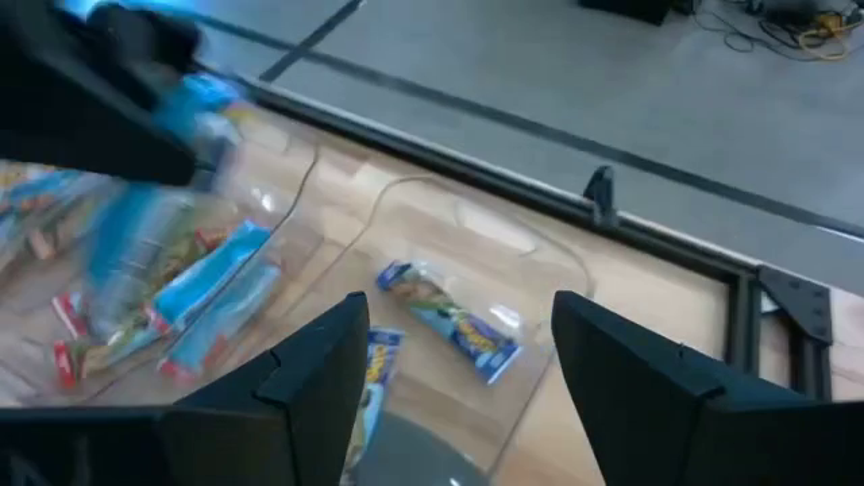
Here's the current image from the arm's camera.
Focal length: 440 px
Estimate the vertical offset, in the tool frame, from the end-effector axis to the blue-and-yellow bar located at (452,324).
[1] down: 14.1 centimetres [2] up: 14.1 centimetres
[1]
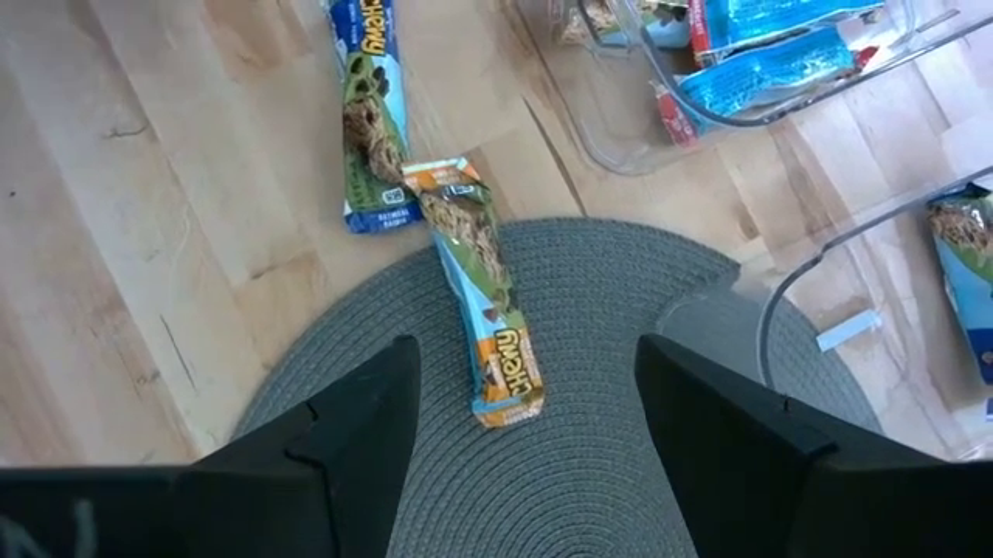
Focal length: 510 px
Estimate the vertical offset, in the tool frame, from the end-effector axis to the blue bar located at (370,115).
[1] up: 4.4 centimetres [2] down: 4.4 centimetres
[1]
